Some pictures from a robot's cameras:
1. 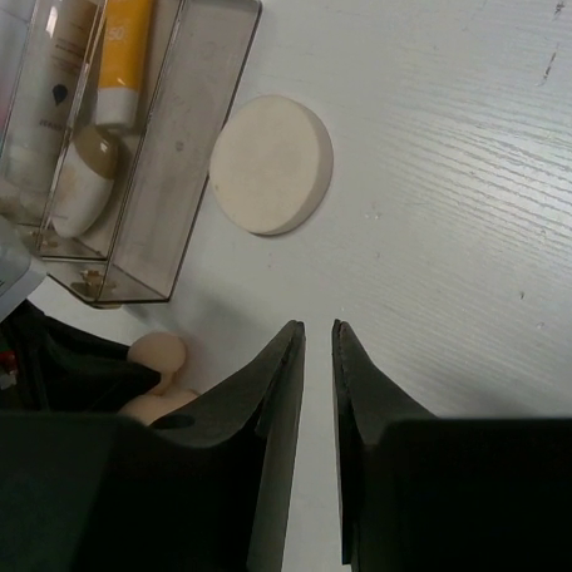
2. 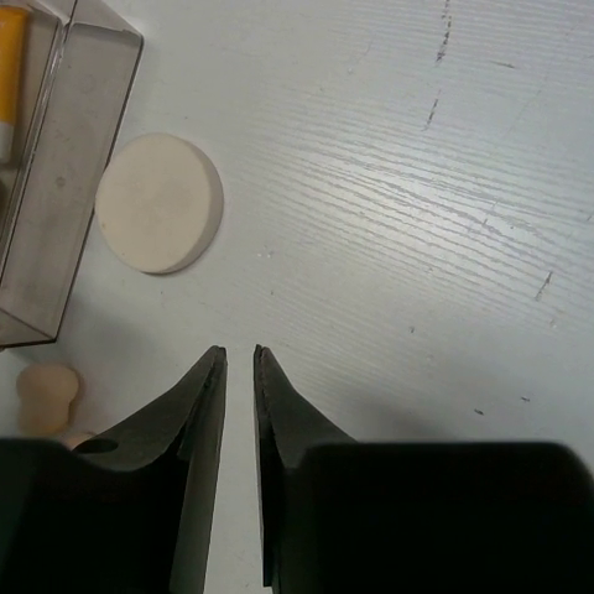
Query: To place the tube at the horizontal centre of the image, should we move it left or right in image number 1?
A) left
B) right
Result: B)
